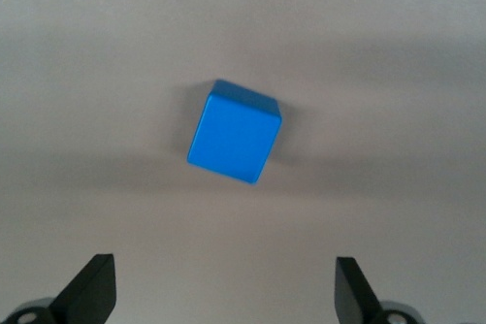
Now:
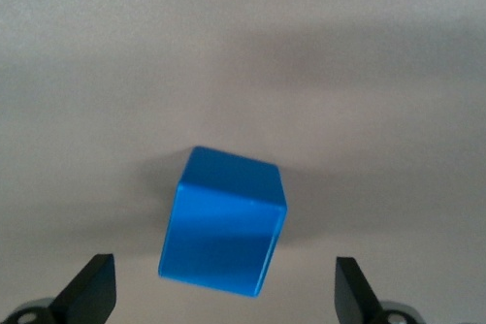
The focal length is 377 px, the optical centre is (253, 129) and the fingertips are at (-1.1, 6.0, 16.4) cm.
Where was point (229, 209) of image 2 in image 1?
[242, 115]
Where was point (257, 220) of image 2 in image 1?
[260, 126]
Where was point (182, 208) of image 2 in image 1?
[210, 110]
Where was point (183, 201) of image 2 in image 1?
[211, 106]
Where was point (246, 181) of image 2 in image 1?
[255, 102]
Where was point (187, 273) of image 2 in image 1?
[208, 159]
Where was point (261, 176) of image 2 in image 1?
[265, 100]
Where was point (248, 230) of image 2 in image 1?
[254, 131]
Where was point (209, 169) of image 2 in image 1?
[228, 90]
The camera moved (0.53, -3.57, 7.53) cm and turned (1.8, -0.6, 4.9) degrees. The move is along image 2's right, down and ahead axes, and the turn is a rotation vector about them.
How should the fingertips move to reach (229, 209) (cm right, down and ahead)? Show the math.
Same point in image 1: (242, 115)
Lens distortion: small
Without the rotation = (242, 115) rotated by (-1.8, 0.6, -4.9) degrees = (245, 128)
Parallax in y = 128 - 209 = -81 px
Pixels from centre = 128 - 129 = -1 px
Depth = (focal length × move down - pixels from centre × move ahead) / parallax = (377 × (-3.57) - (-1) × 7.53) / (-81) = (-1345.89 - (-7.53)) / (-81) = -1338.36 / (-81) = 16.5 cm
Right of the camera = (x - centre x) × depth / focal length = (229 - 253) × 16.5 / 377 = -1.1 cm
Down from the camera = (y - centre y) × depth / focal length = (209 - 129) × 16.5 / 377 = 3.5 cm
Offset = (right, down, depth) - fingertips = (-1.1, 3.5, 16.5) - (-1.1, 6.0, 16.4) = (0.0, -2.5, 0.1) cm
Would closing now pinch that exact spot? no
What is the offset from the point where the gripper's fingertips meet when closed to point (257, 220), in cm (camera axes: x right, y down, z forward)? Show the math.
Same point in image 1: (260, 126)
Lens distortion: small
Without the rotation = (260, 126) rotated by (-1.8, 0.6, -4.9) degrees = (264, 137)
Parallax in y = 137 - 220 = -83 px
Pixels from centre = 137 - 129 = 8 px
Depth = (focal length × move down - pixels from centre × move ahead) / parallax = (377 × (-3.57) - 8 × 7.53) / (-83) = (-1345.89 - 60.24) / (-83) = -1406.13 / (-83) = 16.9 cm
Right of the camera = (x - centre x) × depth / focal length = (257 - 253) × 16.9 / 377 = 0.2 cm
Down from the camera = (y - centre y) × depth / focal length = (220 - 129) × 16.9 / 377 = 4.1 cm
Offset = (right, down, depth) - fingertips = (0.2, 4.1, 16.9) - (-1.1, 6.0, 16.4) = (1.3, -1.9, 0.5) cm
Would closing now pinch that exact spot? maybe
